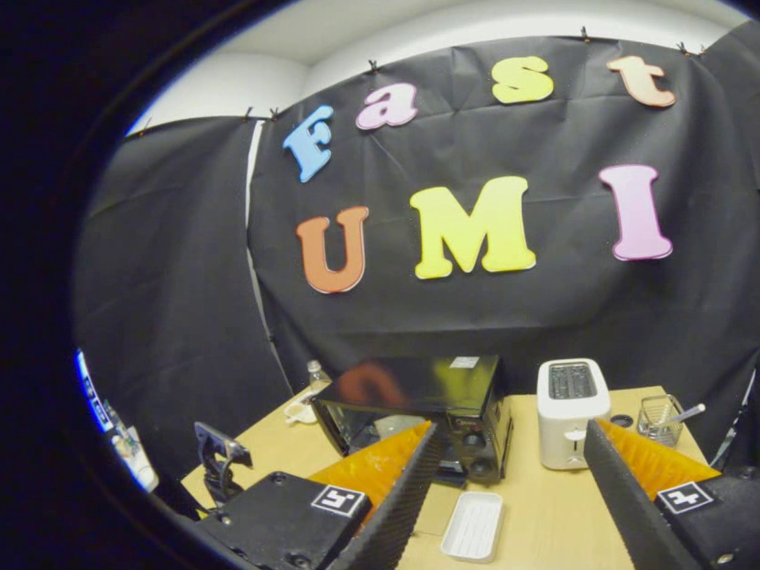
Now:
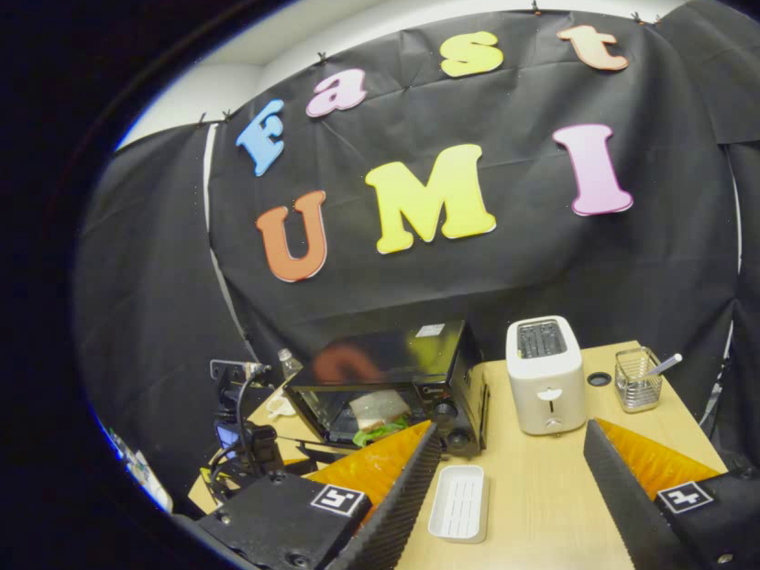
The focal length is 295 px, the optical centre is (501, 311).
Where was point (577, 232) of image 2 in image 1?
[615, 276]
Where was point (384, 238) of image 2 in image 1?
[423, 263]
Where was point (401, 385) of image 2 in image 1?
[431, 414]
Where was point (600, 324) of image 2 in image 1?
[629, 368]
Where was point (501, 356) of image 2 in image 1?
[529, 392]
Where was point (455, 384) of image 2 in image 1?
[487, 418]
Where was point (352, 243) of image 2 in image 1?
[391, 263]
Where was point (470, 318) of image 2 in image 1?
[504, 354]
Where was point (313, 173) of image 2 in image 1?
[358, 187]
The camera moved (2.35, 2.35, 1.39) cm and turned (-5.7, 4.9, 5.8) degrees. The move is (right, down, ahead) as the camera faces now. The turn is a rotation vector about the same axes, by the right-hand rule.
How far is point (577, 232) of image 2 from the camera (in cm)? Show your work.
Same point in image 1: (615, 276)
Lens distortion: too large to triangulate
Depth by eye ≈ 72.1 cm
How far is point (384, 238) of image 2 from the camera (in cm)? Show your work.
Same point in image 1: (423, 263)
Lens distortion: too large to triangulate
Depth by eye ≈ 77.5 cm
